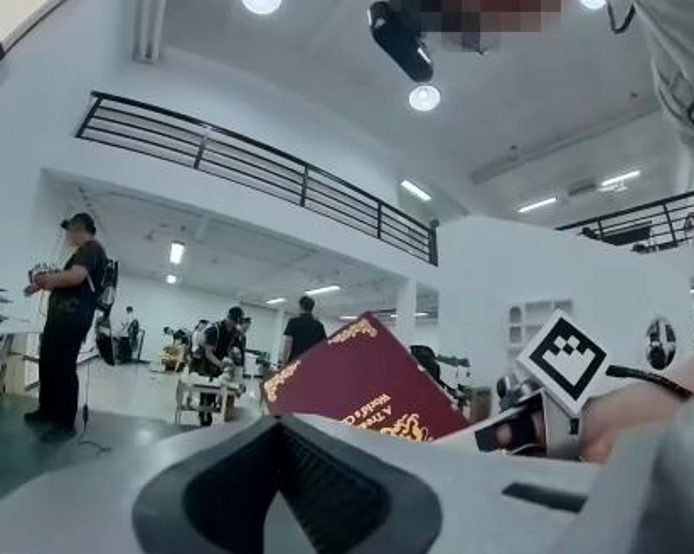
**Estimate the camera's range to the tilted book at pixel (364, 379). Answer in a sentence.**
Seen from the camera, the tilted book at pixel (364, 379) lies at a depth of 0.9 feet.

